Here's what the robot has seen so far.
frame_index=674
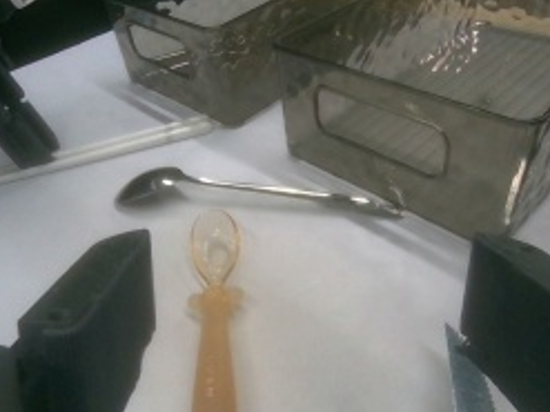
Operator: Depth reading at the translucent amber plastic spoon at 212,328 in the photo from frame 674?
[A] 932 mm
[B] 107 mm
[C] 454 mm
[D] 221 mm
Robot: D
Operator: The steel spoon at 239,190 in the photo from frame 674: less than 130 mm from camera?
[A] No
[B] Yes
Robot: A
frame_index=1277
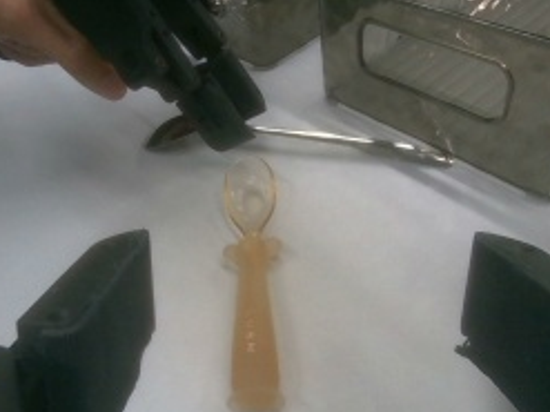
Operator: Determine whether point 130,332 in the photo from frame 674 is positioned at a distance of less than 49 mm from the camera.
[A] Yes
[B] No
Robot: B
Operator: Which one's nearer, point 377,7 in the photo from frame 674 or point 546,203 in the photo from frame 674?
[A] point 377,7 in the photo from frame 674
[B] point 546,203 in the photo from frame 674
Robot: B
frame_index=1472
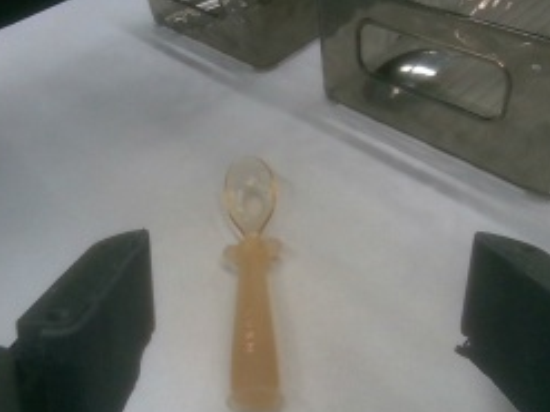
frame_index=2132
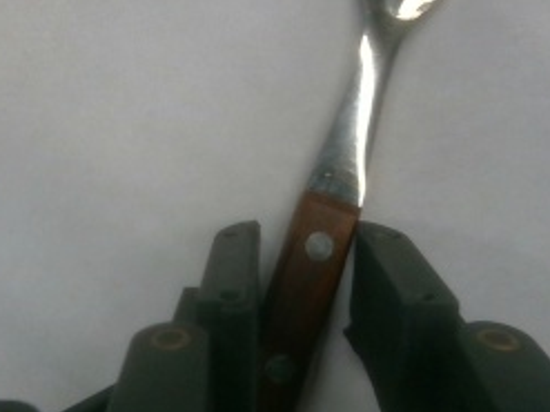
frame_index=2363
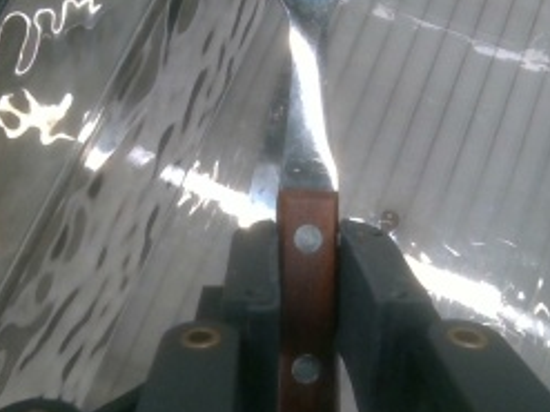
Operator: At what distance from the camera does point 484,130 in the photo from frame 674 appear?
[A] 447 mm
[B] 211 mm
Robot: B
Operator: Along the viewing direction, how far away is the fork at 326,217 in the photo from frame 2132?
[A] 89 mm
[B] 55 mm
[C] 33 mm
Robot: A
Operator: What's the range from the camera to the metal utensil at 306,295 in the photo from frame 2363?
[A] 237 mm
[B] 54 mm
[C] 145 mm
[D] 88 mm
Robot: D
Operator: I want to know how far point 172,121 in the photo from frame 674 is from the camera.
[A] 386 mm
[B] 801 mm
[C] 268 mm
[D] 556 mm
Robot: A
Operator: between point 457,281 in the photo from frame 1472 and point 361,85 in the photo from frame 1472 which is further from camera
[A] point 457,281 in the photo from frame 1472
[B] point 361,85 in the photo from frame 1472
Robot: B
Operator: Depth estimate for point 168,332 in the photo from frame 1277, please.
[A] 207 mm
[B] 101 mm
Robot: A
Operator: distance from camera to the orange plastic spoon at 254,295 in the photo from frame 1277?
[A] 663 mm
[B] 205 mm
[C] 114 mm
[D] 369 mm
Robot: B
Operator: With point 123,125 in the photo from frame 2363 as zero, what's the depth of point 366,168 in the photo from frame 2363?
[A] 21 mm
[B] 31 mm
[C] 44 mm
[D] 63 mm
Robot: D
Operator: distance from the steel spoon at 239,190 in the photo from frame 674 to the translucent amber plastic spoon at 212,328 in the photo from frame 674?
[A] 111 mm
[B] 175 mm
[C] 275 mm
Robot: A
